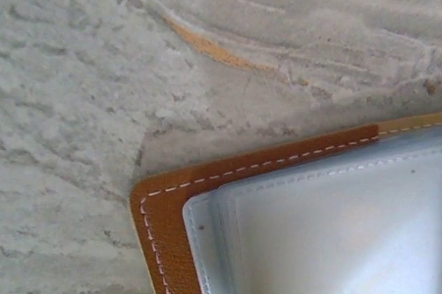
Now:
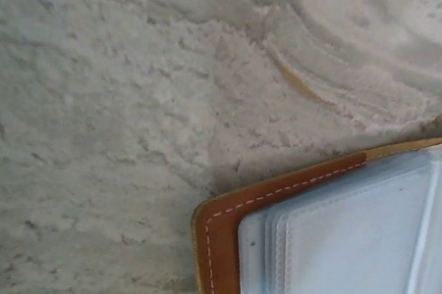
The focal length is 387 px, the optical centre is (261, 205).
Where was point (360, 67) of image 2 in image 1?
[307, 14]
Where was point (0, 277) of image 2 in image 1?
out of view
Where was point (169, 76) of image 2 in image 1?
[8, 57]
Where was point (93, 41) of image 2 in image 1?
out of view
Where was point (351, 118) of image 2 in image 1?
[304, 84]
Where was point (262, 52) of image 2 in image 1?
[141, 11]
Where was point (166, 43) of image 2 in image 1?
out of view
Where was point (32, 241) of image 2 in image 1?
out of view
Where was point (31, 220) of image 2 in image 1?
out of view
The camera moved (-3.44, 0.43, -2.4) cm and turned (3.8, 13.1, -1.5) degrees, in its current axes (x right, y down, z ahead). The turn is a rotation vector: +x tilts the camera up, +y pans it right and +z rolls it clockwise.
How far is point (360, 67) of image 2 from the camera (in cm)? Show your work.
In image 1: (307, 14)
Lens distortion: small
Corrected for the turn = (307, 14) rotated by (-3.8, -13.1, 1.5) degrees = (223, 45)
Shift in x = 223 - 360 = -137 px
Pixels from centre = 223 - 261 = -38 px
Depth = (focal length * move right - pixels from centre * move ahead) / shift = (387 * (-3.44) - (-38) * (-2.4)) / (-137) = (-1331.28 - 91.2) / (-137) = -1422.48 / (-137) = 10.4 cm
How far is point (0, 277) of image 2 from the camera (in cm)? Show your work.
In image 1: out of view, so can't triangulate
Estimated depth ≈ 7.1 cm
